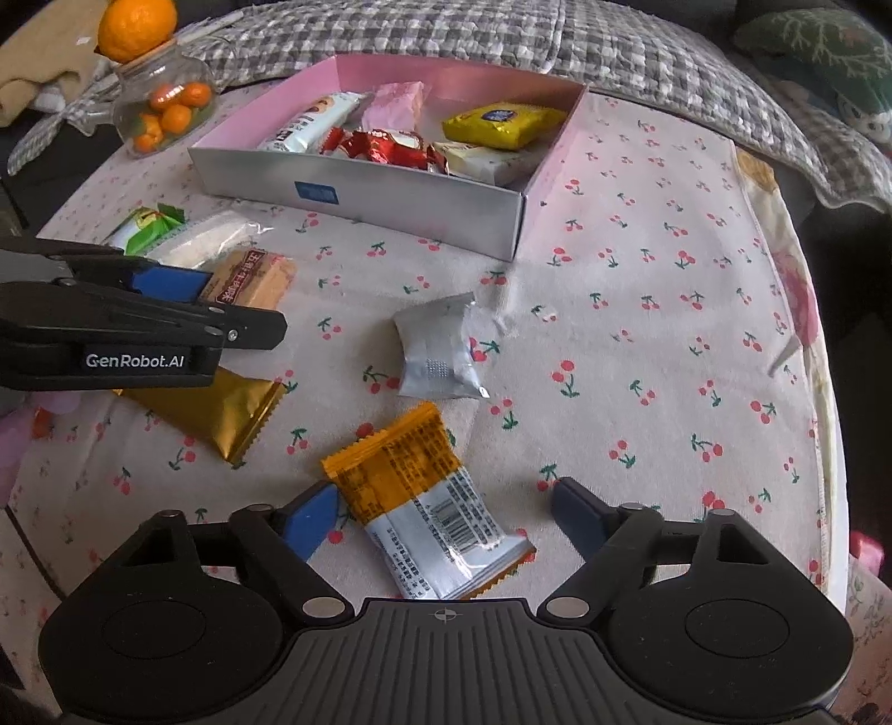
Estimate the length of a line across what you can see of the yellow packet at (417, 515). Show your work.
Real size ≈ 3.9 cm
Edges: (376, 542), (472, 481)
Size in pixels = √((472 - 376)² + (542 - 481)²) = 114 px
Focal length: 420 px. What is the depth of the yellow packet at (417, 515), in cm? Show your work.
Distance = focal length × real size / size in pixels = 420 × 3.9 / 114 = 14.4 cm
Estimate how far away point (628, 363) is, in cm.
18.1
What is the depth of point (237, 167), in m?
0.22
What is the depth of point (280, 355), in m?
0.19
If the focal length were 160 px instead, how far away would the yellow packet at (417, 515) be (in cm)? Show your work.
Distance = focal length × real size / size in pixels = 160 × 3.9 / 114 = 5.5 cm
